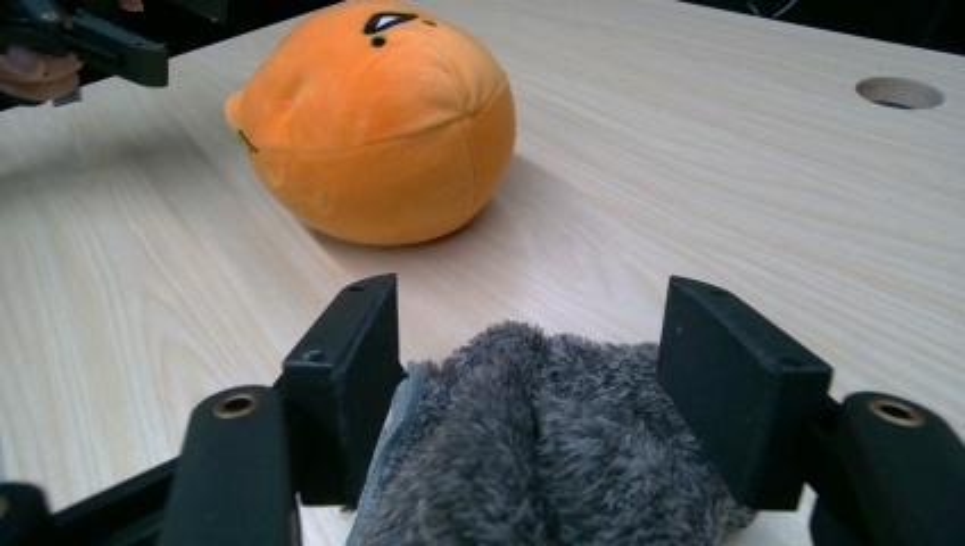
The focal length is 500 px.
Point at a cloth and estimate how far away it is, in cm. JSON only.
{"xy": [547, 444], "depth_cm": 12.8}
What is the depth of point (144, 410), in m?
0.206
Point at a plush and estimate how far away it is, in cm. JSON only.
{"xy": [376, 126], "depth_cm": 19.9}
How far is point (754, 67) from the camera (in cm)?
38.0
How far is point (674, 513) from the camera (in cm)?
11.5
